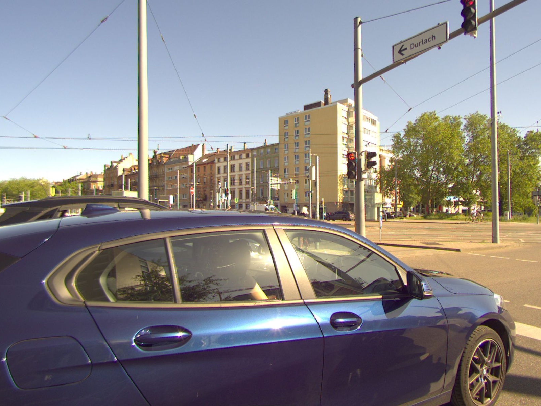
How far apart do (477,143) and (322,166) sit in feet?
92.1

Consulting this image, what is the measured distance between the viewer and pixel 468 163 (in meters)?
71.1

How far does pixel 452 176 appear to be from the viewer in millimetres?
61544

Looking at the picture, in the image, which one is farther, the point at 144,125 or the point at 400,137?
the point at 400,137

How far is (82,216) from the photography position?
1820mm

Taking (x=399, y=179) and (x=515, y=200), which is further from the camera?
(x=515, y=200)

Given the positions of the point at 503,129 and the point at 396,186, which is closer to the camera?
the point at 396,186

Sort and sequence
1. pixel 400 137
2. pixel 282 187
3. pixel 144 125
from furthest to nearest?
pixel 282 187 → pixel 400 137 → pixel 144 125

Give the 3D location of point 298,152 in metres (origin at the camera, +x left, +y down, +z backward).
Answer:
(-6.14, -10.75, -74.41)

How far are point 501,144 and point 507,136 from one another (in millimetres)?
12893

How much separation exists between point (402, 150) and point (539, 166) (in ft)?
83.6

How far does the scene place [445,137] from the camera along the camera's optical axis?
57.3 m

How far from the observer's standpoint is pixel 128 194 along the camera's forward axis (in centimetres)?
452

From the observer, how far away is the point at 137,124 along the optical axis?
8.48m

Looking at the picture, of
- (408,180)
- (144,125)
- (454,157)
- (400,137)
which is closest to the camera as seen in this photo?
(144,125)

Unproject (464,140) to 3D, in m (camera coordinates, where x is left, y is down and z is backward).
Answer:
(-39.41, -12.16, -68.39)

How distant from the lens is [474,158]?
72409mm

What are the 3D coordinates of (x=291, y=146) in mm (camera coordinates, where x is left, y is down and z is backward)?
(-4816, -12330, -75589)

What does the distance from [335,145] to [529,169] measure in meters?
35.5

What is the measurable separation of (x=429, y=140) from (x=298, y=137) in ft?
89.5

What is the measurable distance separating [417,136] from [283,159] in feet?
93.6

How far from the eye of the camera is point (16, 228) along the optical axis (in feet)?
4.79

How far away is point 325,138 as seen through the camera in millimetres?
69810
